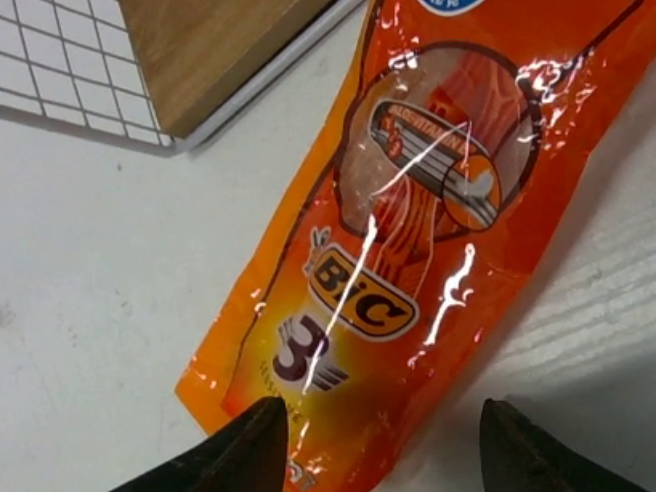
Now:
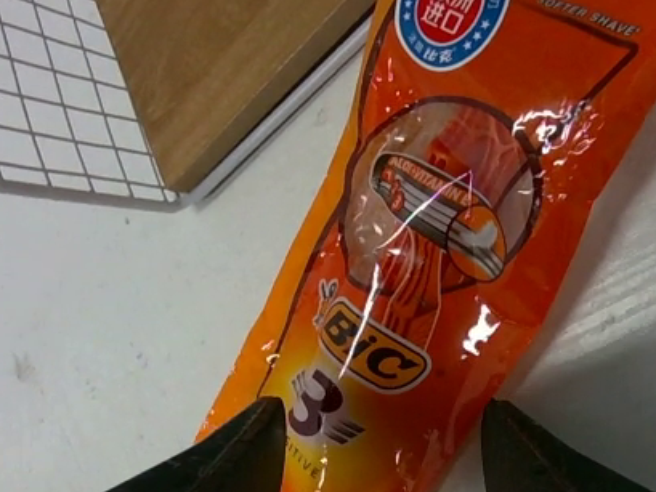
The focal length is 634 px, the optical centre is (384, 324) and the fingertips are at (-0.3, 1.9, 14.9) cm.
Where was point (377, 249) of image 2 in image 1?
[372, 195]
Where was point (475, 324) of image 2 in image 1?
[465, 273]
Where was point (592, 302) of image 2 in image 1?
[581, 256]
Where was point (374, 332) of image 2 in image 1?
[364, 279]
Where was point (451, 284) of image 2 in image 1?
[444, 233]
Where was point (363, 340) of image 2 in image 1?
[353, 286]
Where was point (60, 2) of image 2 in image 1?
out of view
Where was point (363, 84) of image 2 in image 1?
[367, 31]
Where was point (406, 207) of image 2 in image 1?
[404, 154]
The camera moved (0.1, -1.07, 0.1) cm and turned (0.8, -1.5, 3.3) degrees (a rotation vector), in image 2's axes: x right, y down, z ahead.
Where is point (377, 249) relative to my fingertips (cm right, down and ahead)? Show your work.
In image 1: (372, 195)
Lens distortion: small
Corrected for the turn = (372, 195) rotated by (-0.8, 1.5, -3.3) degrees = (381, 205)
Disparity in y = 205 - 249 = -44 px
Pixels from centre = 205 - 324 = -119 px
Depth = (focal length * move down - pixels from centre * move ahead) / disparity = (634 * (-1.07) - (-119) * 0.1) / (-44) = (-678.38 - (-11.9)) / (-44) = -666.48 / (-44) = 15.1 cm
Right of the camera = (x - centre x) * depth / focal length = (377 - 384) * 15.1 / 634 = -0.2 cm
Down from the camera = (y - centre y) * depth / focal length = (249 - 324) * 15.1 / 634 = -1.8 cm
From the fingertips = (right, down, depth) - fingertips = (-0.2, -1.8, 15.1) - (-0.3, 1.9, 14.9) = (0.1, -3.7, 0.2) cm
Between the fingers? no
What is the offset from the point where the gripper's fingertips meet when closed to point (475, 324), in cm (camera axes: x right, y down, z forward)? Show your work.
In image 1: (465, 273)
Lens distortion: small
Corrected for the turn = (465, 273) rotated by (-0.8, 1.5, -3.3) degrees = (479, 277)
Disparity in y = 277 - 324 = -47 px
Pixels from centre = 277 - 324 = -47 px
Depth = (focal length * move down - pixels from centre * move ahead) / disparity = (634 * (-1.07) - (-47) * 0.1) / (-47) = (-678.38 - (-4.7)) / (-47) = -673.68 / (-47) = 14.3 cm
Right of the camera = (x - centre x) * depth / focal length = (475 - 384) * 14.3 / 634 = 2.1 cm
Down from the camera = (y - centre y) * depth / focal length = (324 - 324) * 14.3 / 634 = 0.0 cm
From the fingertips = (right, down, depth) - fingertips = (2.1, 0.0, 14.3) - (-0.3, 1.9, 14.9) = (2.4, -1.9, -0.6) cm
Between the fingers? maybe
